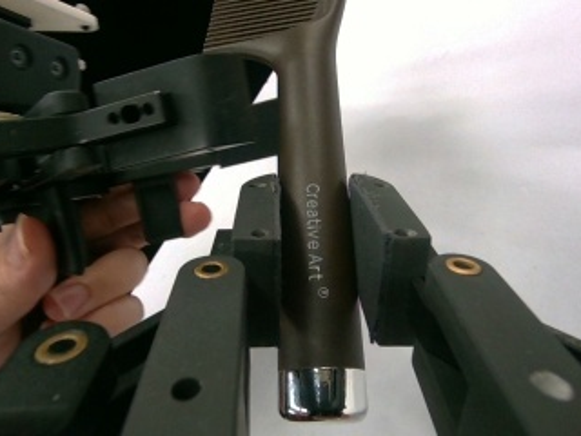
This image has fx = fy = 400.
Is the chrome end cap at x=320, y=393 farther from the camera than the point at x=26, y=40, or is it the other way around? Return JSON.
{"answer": "point at x=26, y=40"}
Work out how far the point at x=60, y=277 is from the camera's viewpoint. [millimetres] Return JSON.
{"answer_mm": 142}
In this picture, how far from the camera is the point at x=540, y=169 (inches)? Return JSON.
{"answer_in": 6.3}
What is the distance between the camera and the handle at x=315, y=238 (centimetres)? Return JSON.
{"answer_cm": 9.0}
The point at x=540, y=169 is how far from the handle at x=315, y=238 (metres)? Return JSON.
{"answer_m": 0.120}
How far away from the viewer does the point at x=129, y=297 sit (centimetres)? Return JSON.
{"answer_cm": 17.2}
